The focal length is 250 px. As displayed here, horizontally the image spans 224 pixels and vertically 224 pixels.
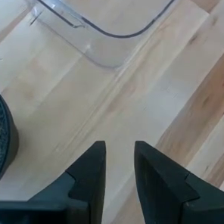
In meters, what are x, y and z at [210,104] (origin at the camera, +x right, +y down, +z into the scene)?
(0.120, -0.009, 0.304)

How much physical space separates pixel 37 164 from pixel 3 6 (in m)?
0.20

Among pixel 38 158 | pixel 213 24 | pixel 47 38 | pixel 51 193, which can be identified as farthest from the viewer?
pixel 213 24

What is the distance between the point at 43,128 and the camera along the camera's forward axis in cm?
28.1

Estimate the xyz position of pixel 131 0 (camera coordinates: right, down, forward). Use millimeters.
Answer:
(25, -145, 318)

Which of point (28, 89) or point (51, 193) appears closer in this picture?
point (51, 193)

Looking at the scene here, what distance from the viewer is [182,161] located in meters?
0.29

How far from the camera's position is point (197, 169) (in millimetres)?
289

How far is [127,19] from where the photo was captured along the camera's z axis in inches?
12.32

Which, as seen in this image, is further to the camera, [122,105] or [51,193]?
[122,105]

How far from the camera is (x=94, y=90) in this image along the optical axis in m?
0.29

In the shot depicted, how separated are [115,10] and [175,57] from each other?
0.10 meters

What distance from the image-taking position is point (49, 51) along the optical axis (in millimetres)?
297

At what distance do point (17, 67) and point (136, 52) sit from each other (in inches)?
5.77

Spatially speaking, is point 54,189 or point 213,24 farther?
point 213,24

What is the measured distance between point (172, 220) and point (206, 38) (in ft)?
0.98

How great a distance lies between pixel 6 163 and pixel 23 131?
0.10m

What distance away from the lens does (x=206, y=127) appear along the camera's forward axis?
29.8 centimetres

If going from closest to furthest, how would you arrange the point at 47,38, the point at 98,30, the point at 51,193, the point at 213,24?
the point at 51,193, the point at 98,30, the point at 47,38, the point at 213,24

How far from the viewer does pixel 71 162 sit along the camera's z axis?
0.28 metres

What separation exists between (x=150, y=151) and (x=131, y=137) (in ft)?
0.64

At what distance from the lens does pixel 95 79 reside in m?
0.30

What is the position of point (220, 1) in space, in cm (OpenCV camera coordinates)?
(14.3, -14.6, 32.9)
